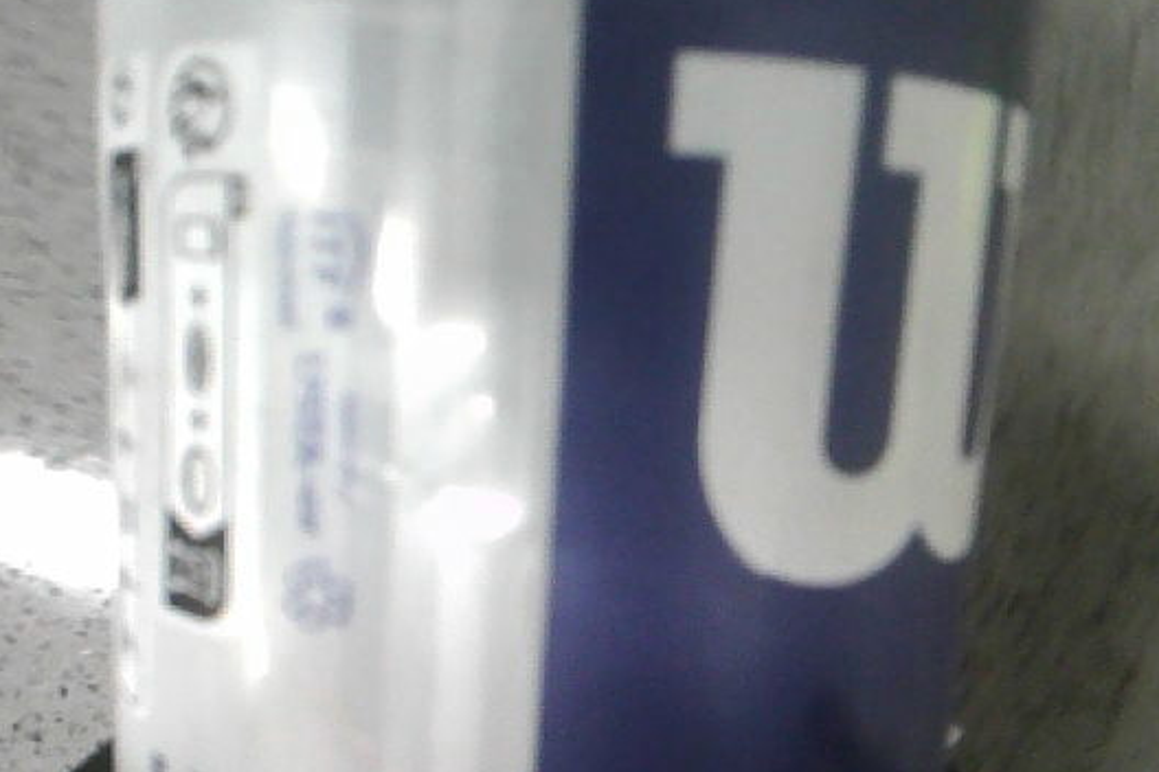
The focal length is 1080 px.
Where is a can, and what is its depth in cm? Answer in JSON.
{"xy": [554, 520], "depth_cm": 6.4}
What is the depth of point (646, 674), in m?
0.066
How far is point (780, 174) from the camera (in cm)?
6.3
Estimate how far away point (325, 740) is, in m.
0.068
